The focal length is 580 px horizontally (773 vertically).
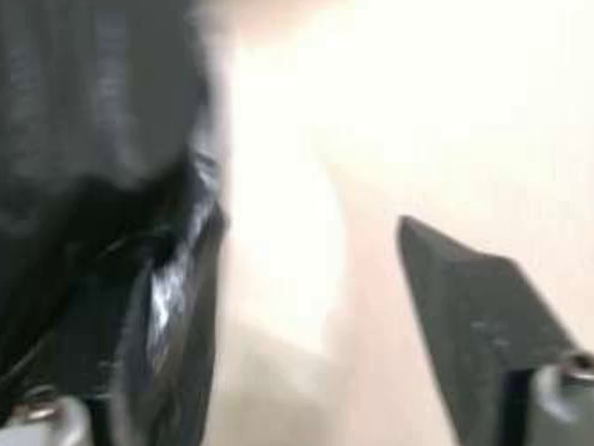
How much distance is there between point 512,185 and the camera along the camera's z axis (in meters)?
0.379

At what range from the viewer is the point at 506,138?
1.216ft

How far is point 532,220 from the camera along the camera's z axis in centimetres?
38.2

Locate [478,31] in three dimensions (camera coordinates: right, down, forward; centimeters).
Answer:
(10.7, -8.5, 35.5)

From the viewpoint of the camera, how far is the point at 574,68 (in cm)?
34.7

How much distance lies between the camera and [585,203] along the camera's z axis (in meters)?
0.370

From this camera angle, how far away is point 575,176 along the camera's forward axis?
1.202ft

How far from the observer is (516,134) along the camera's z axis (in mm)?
369

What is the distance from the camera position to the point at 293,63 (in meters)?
0.394

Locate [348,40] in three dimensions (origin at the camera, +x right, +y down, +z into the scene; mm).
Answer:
(32, -89, 379)

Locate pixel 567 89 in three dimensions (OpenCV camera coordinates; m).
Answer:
(0.156, -0.059, 0.352)

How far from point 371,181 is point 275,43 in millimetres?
96

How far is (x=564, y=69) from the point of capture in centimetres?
34.9
